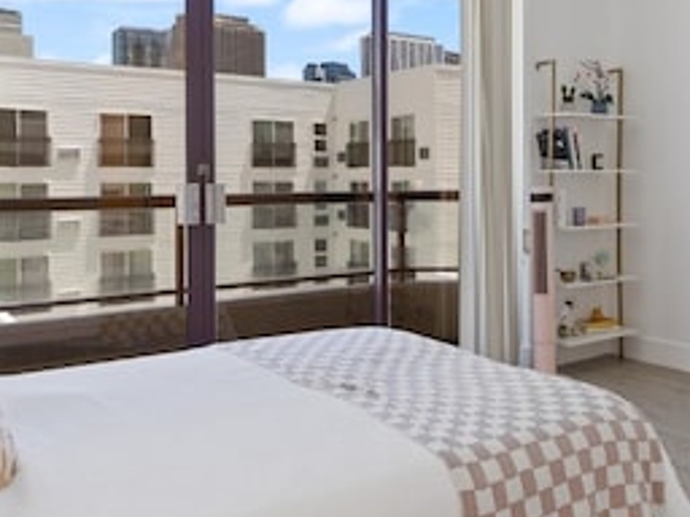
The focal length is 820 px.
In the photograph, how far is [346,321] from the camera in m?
4.47

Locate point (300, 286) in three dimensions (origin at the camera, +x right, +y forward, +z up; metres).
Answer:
(-0.19, 4.34, -0.13)

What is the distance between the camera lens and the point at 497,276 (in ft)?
14.8

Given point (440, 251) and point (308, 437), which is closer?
point (308, 437)

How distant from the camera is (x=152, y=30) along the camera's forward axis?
12.4 feet

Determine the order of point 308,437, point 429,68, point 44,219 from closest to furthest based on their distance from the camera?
point 308,437 → point 44,219 → point 429,68

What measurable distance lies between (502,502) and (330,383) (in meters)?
0.69

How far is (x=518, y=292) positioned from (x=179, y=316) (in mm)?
1811

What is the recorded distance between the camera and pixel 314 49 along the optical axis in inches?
163

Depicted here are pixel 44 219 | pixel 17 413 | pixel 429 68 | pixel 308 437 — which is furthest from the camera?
pixel 429 68

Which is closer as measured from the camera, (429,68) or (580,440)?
(580,440)

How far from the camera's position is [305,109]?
418cm

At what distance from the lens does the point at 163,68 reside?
3.84 metres

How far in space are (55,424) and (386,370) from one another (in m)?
0.83

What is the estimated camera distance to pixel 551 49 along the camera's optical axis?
15.5ft

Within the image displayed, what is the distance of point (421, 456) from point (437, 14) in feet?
10.6

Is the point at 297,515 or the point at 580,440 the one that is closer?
the point at 297,515

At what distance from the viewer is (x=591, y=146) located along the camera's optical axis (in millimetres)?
4888

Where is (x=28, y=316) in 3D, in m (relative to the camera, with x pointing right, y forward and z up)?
(-1.26, 3.80, -0.22)

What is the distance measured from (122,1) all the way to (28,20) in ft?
1.24

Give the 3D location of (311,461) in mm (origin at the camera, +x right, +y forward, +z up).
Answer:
(-52, 1728, -398)

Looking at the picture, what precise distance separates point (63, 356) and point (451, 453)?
256 cm

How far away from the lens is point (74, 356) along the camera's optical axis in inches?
154
